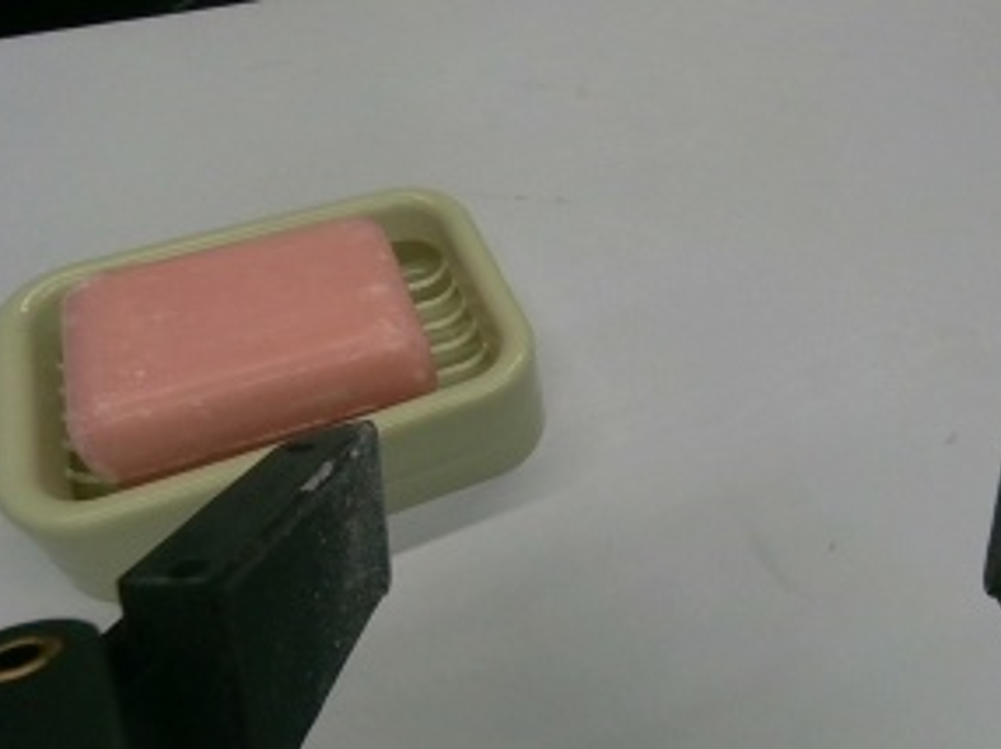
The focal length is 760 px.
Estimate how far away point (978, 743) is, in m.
0.171
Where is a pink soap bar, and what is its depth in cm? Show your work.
Position in the image: (239, 341)
Endpoints: (64, 394), (406, 292)
Size in the image = √((406 - 64)² + (394 - 292)²) = 357 px
Actual size ≈ 7.5 cm
Distance = focal length · actual size / size in the image = 760 · 7.5 / 357 = 16.0 cm
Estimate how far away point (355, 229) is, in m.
0.191
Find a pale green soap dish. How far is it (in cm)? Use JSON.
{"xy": [460, 432], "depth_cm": 18.5}
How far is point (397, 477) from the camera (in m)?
0.186
